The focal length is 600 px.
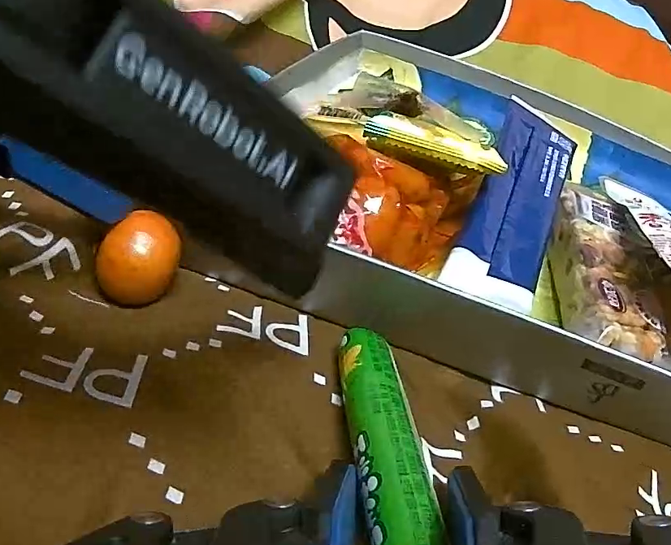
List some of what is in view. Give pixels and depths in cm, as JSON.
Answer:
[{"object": "green tube", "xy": [401, 491], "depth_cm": 12.5}, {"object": "metal tray", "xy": [556, 368], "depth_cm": 19.8}, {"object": "orange bag", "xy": [408, 197], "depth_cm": 24.6}, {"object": "mandarin", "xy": [137, 257], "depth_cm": 18.7}, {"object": "blue box", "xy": [521, 206], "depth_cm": 26.1}, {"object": "yellow packet", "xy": [433, 140], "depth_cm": 24.6}]

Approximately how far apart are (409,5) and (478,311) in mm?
349

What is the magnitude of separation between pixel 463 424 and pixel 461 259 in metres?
0.07

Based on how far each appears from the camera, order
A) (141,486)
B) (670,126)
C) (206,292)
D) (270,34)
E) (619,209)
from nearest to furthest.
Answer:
(141,486) < (206,292) < (619,209) < (270,34) < (670,126)

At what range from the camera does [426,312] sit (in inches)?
8.10

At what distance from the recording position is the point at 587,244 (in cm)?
24.3

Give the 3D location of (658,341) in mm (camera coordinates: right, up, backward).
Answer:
(119, -24, -202)

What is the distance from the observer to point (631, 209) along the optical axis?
0.30 metres

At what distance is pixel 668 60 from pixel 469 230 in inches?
15.62

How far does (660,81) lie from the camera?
0.46 m

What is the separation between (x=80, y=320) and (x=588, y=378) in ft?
0.55

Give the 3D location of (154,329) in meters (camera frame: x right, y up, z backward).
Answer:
(-0.055, -0.016, -0.180)

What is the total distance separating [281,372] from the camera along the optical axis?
18.5 cm

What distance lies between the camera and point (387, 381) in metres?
0.17

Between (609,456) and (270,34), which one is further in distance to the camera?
(270,34)

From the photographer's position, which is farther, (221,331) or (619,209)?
(619,209)

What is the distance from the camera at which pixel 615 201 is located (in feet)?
1.00

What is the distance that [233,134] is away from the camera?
7.2 centimetres
